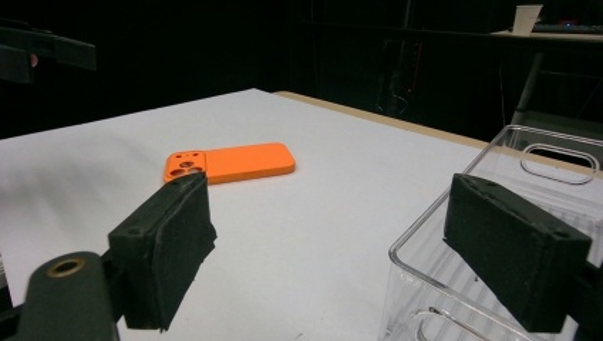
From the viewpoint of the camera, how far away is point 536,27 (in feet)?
3.839

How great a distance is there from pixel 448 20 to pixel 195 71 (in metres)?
1.451

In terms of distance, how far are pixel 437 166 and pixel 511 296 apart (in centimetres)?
34.1

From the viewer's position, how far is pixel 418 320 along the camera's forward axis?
0.145m

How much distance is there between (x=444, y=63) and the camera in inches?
68.76

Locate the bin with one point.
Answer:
[435, 252]

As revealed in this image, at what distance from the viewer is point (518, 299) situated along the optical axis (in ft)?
0.227

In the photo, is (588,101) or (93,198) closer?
(93,198)

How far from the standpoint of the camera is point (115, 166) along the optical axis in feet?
1.263

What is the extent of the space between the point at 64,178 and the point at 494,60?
1863 mm

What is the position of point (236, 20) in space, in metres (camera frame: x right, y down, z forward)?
(-0.249, -0.580, 1.195)

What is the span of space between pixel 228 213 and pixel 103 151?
0.250 meters

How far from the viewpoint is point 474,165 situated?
0.234 metres

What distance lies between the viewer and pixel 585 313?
0.199 feet

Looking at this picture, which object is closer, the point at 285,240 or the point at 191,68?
the point at 285,240

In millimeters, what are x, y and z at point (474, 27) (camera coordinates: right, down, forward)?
(889, -730, 1572)

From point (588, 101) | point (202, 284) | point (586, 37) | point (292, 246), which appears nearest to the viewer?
point (202, 284)

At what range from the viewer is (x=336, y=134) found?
485 millimetres
